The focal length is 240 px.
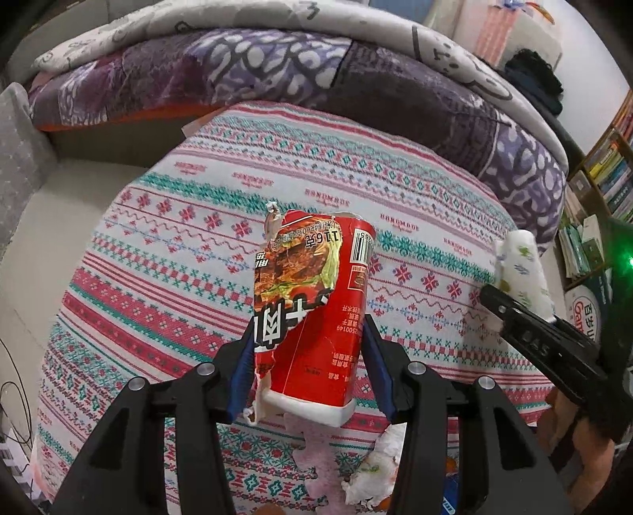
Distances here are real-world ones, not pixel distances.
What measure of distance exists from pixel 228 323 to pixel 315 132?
0.235m

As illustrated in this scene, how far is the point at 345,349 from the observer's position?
0.298ft

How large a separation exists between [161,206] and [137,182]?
0.177ft

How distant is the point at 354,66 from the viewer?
257mm

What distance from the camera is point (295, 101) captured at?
0.295 meters

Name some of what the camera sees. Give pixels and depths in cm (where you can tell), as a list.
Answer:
- crushed red instant-noodle cup (312, 277): 8.7 cm
- crumpled tissue (376, 471)
- white cup (522, 269)
- torn pink scrap (316, 455): 13.4 cm
- patterned tablecloth (158, 246): 18.2 cm

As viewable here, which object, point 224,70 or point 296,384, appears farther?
point 224,70

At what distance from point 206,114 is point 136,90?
191 millimetres

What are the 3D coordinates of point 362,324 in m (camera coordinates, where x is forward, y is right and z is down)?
(0.099, 0.021, 0.026)

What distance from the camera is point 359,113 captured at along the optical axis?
0.294 meters

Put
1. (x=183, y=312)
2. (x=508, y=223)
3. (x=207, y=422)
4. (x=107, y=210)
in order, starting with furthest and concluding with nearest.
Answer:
(x=508, y=223) → (x=107, y=210) → (x=183, y=312) → (x=207, y=422)

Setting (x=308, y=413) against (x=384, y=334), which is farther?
(x=384, y=334)

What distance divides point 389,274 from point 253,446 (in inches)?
6.82

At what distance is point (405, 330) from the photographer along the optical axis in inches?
7.21

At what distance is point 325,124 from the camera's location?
0.921 ft

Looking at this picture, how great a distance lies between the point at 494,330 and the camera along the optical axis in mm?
193

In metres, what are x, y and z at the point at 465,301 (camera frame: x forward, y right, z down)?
(0.198, 0.147, 0.037)

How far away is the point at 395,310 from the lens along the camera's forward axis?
188 mm
